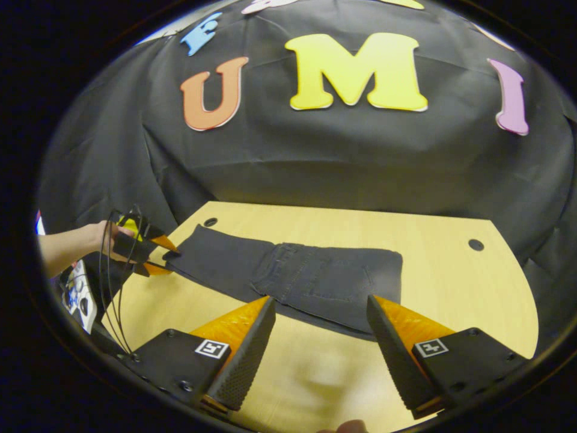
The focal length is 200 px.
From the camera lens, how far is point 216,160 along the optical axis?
663mm

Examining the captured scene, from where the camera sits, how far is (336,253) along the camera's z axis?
0.394m

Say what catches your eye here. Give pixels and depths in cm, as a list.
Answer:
- jeans (296, 279): 35.3 cm
- bench (451, 288): 26.6 cm

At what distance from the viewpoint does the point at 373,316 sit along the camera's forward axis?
0.116m

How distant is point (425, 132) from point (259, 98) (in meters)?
0.469

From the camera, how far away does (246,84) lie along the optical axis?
456 millimetres

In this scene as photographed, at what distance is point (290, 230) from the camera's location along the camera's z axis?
562 millimetres

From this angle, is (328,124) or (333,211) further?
(333,211)

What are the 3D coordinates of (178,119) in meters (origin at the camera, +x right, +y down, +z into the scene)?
(-0.477, -0.444, 0.605)

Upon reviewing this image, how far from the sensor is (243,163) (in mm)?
633

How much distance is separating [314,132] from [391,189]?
28.3cm

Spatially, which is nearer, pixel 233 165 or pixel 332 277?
pixel 332 277

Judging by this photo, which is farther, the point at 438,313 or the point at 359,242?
the point at 359,242

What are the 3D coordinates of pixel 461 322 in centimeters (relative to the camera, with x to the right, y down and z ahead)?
(30.9, 22.7, 19.1)

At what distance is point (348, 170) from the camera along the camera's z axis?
499 mm

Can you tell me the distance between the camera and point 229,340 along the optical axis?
0.083m

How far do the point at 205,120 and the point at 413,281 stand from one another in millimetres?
830

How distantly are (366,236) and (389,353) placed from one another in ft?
1.418
